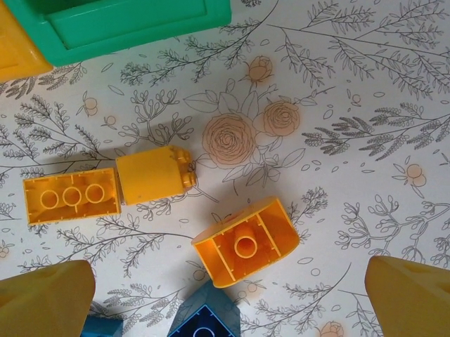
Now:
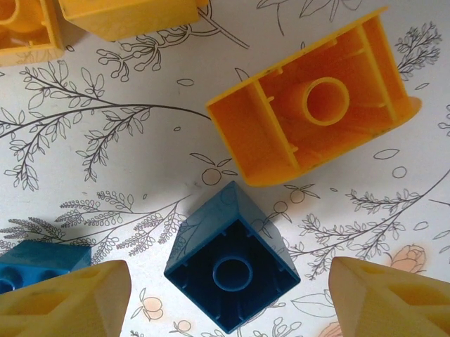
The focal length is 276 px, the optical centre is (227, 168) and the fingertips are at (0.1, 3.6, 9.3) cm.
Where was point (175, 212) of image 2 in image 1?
[176, 297]
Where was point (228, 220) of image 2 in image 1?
[200, 306]
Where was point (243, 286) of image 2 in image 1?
out of view
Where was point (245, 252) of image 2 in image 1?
[211, 324]
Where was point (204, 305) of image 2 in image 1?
out of view
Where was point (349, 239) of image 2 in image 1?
[289, 316]
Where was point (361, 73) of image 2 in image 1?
[263, 232]
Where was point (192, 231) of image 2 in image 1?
[187, 310]
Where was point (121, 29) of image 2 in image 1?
[150, 199]
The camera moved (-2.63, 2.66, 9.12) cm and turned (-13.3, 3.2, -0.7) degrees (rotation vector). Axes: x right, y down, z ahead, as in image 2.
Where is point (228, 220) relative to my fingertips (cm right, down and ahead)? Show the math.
Same point in image 1: (200, 306)
Lens distortion: small
Without the rotation = (200, 306) rotated by (13.3, -3.2, 0.7) degrees = (186, 233)
Shift in x = 186 − 228 = -42 px
Pixels from centre = 186 − 227 = -41 px
Depth = (focal length × move right − pixels from centre × move ahead) / shift = (276 × (-2.63) − (-41) × 9.12) / (-42) = (-725.88 − (-373.92)) / (-42) = -351.96 / (-42) = 8.4 cm
Right of the camera = (x − centre x) × depth / focal length = (228 − 227) × 8.4 / 276 = 0.0 cm
Down from the camera = (y − centre y) × depth / focal length = (220 − 168) × 8.4 / 276 = 1.6 cm
From the fingertips = (right, down, depth) − fingertips = (0.0, 1.6, 8.4) − (0.1, 3.6, 9.3) = (-0.1, -2.0, -0.9) cm
Between the fingers? no
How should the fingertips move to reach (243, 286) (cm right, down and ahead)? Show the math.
Same point in image 1: out of view, so can't triangulate
Estimated depth ≈ 8.9 cm
Right of the camera = (x − centre x) × depth / focal length = (243 − 227) × 8.9 / 276 = 0.5 cm
Down from the camera = (y − centre y) × depth / focal length = (286 − 168) × 8.9 / 276 = 3.8 cm
From the fingertips = (right, down, depth) − fingertips = (0.5, 3.8, 8.9) − (0.1, 3.6, 9.3) = (0.4, 0.2, -0.4) cm
Between the fingers? yes
